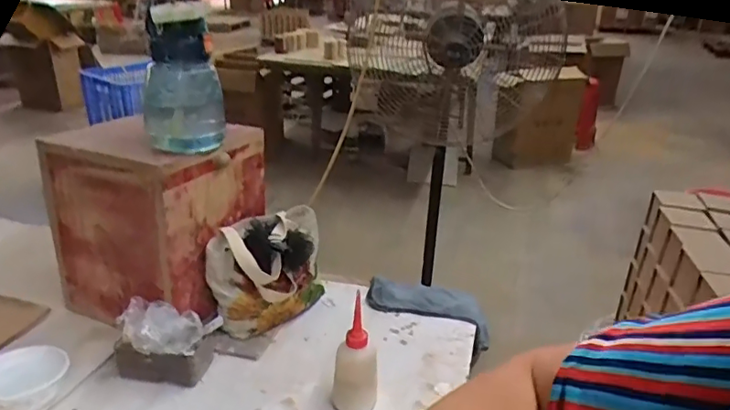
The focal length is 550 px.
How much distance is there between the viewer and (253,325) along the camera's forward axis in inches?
35.58

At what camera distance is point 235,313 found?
0.882m

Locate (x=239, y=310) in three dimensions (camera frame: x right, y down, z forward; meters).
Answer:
(-0.203, 0.170, 0.881)

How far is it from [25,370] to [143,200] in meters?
0.274

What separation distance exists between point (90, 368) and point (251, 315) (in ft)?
0.792

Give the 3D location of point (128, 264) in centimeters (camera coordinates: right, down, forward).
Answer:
(-36.4, 9.1, 84.2)

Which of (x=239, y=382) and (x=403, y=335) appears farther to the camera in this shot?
(x=403, y=335)

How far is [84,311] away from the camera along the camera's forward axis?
0.938 metres

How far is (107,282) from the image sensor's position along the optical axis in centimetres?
87.7

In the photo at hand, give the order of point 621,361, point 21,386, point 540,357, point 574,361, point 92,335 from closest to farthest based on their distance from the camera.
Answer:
point 621,361 < point 574,361 < point 540,357 < point 21,386 < point 92,335

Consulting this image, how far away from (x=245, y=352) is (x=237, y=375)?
0.155 feet

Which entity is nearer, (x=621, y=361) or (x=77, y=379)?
(x=621, y=361)

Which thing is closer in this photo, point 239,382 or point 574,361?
point 574,361

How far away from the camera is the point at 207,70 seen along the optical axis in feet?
2.595

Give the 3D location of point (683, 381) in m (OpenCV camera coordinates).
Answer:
(0.125, 0.069, 0.214)

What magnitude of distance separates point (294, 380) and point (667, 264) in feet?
3.335

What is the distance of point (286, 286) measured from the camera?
950 mm

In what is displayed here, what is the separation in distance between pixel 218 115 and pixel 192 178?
102 millimetres

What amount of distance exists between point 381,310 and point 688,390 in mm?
799

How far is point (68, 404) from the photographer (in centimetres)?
74.5

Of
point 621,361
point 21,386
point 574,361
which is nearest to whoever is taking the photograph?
point 621,361

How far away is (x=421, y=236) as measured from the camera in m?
2.698

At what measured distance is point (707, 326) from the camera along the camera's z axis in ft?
0.729
